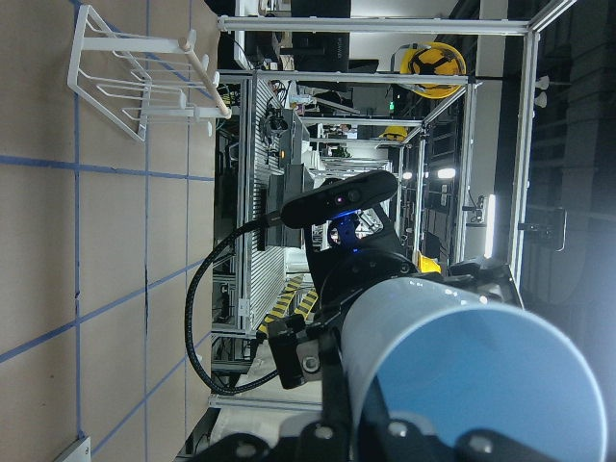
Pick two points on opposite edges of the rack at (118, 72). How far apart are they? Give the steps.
True span ~ 24.1 cm
Edge pixels: (70, 62), (221, 98)
Span in pixels = sqrt((221 - 70)**2 + (98 - 62)**2) = 155 px
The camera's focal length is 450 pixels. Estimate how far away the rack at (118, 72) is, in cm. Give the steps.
Distance = focal length * true span / span in pixels = 450 * 24.1 / 155 = 70.0 cm
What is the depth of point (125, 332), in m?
0.856
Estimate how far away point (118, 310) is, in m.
0.824
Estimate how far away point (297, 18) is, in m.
1.246
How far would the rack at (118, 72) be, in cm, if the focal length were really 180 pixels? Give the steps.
Distance = focal length * true span / span in pixels = 180 * 24.1 / 155 = 28.0 cm
